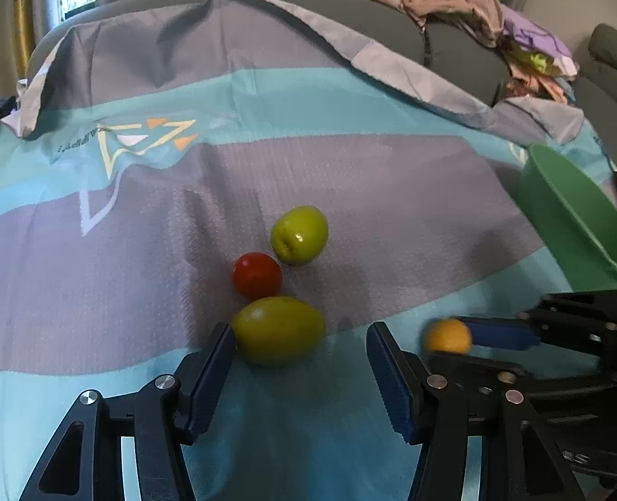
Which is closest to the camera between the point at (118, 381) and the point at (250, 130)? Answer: The point at (118, 381).
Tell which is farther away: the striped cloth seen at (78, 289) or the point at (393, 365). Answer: The striped cloth seen at (78, 289).
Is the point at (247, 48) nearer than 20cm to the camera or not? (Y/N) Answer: N.
